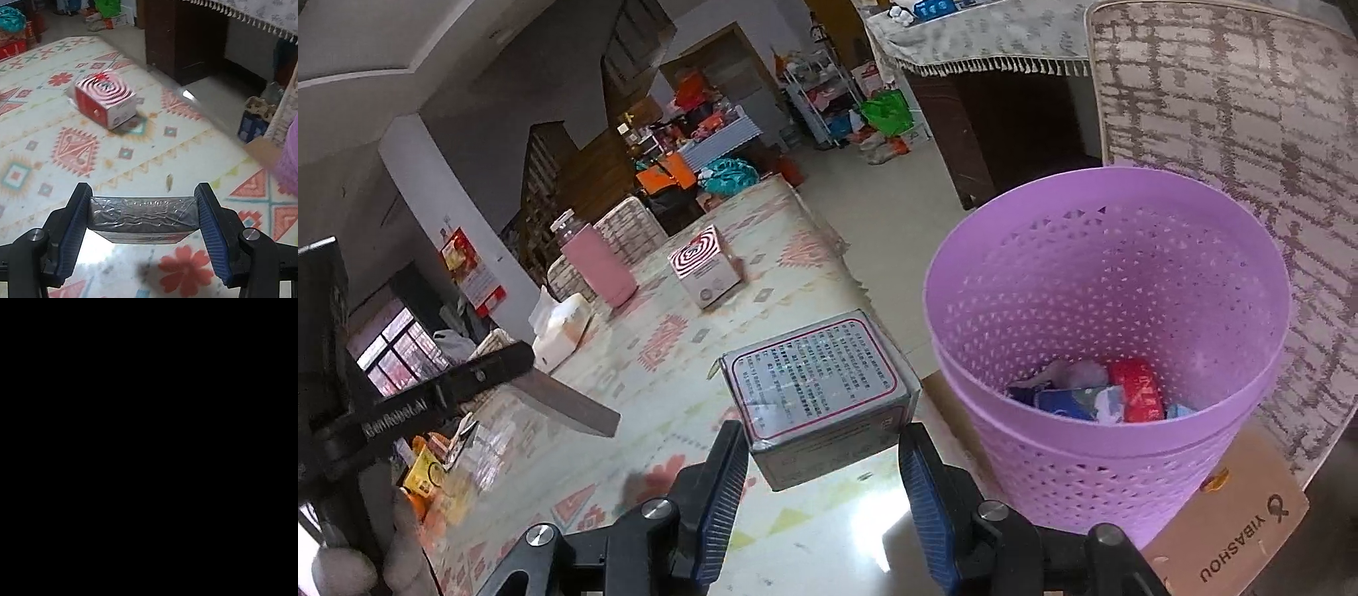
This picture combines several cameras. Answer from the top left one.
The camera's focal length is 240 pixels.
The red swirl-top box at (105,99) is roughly 3.2 inches across.
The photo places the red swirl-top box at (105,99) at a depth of 12.8 inches.
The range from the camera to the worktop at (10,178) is 11.1 inches.
